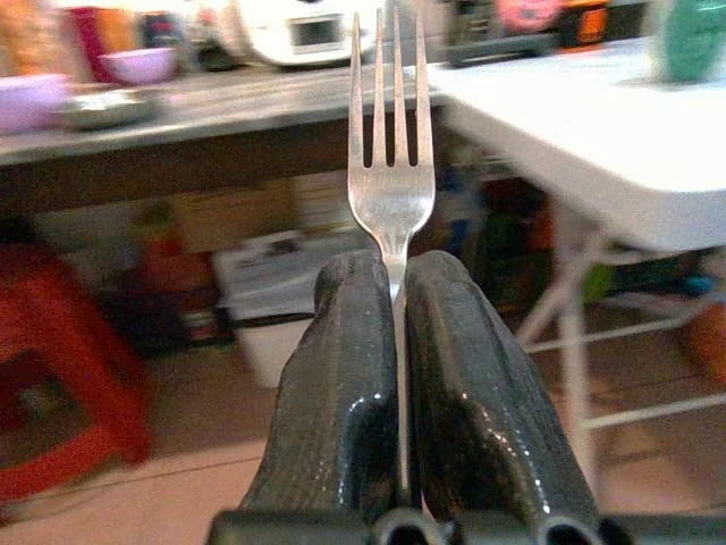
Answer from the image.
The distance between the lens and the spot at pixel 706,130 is 0.36 m.
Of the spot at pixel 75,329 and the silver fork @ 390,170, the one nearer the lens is the silver fork @ 390,170.
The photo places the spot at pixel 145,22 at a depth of 1.06 m.
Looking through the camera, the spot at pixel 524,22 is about 0.86 m away.
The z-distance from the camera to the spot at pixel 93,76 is 1.07 m.
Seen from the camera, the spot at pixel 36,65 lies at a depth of 1.03 m.
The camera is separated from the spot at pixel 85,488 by 0.95 m.
